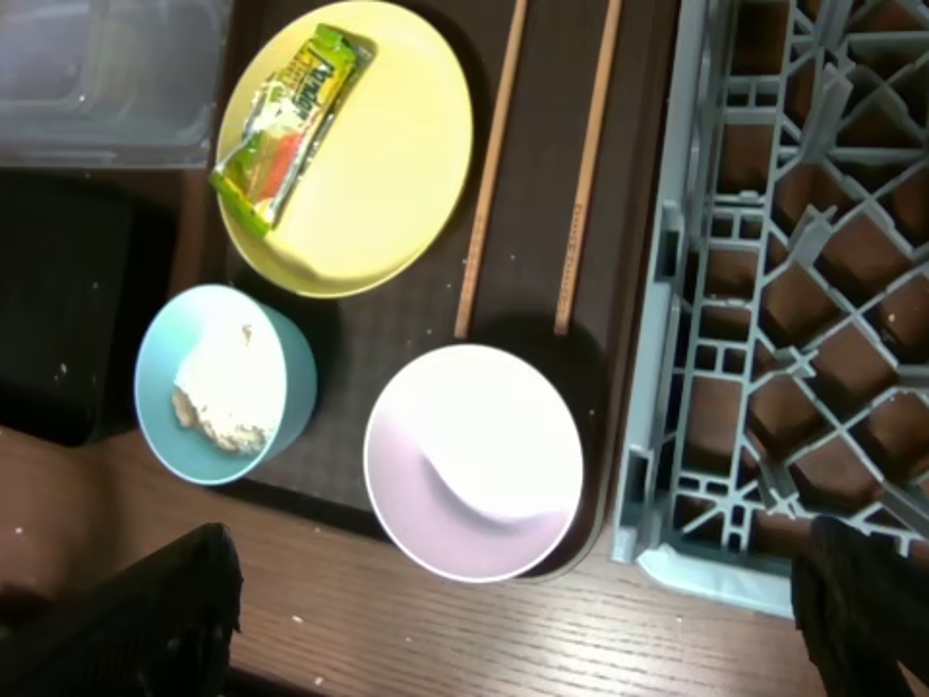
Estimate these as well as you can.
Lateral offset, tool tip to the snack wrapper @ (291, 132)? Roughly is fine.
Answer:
14 cm to the left, roughly.
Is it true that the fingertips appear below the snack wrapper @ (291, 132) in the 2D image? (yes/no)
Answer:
Yes.
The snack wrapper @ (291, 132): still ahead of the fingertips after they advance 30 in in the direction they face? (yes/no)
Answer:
No
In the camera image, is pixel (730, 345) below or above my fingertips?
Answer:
Pixel (730, 345) appears above the fingertips in the camera image.
